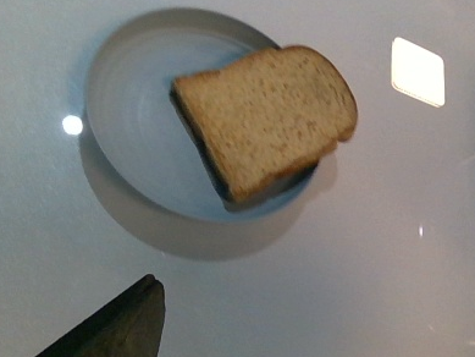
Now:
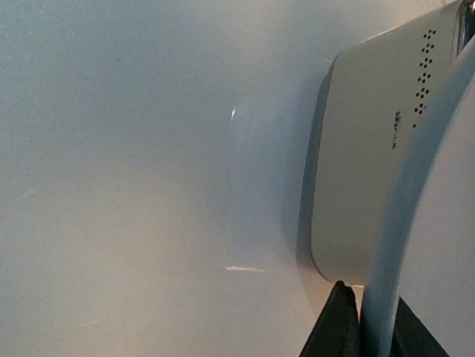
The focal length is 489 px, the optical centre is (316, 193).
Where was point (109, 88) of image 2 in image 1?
[378, 148]
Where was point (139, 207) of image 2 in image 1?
[407, 236]
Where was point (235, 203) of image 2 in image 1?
[471, 239]
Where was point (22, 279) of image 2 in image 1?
[340, 282]
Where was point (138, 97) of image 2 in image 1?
[396, 155]
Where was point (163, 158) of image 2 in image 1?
[417, 200]
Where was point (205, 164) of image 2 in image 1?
[446, 207]
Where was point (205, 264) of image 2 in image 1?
[458, 287]
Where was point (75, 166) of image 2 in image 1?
[364, 202]
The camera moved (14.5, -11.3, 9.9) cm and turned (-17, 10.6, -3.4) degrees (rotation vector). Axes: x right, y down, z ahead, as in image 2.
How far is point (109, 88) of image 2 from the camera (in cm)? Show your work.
Match in image 1: (378, 148)
Lens distortion: small
With the camera's turn undone = (378, 148) rotated by (17, -10.6, 3.4) degrees = (295, -5)
Shift in x = 295 − 109 = 186 px
Pixels from centre = 295 − 316 = -21 px
Depth = (focal length × move right − pixels from centre × move ahead) ÷ shift = (489 × 14.5 − (-21) × 9.9) ÷ 186 = (7090.5 − (-207.9)) ÷ 186 = 7298.4 ÷ 186 = 39.2 cm
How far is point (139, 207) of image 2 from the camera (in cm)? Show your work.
Match in image 1: (407, 236)
Lens distortion: small
With the camera's turn undone = (407, 236) rotated by (17, -10.6, 3.4) degrees = (317, 92)
Shift in x = 317 − 139 = 178 px
Pixels from centre = 317 − 316 = 1 px
Depth = (focal length × move right − pixels from centre × move ahead) ÷ shift = (489 × 14.5 − 1 × 9.9) ÷ 178 = (7090.5 − 9.9) ÷ 178 = 7080.6 ÷ 178 = 39.8 cm
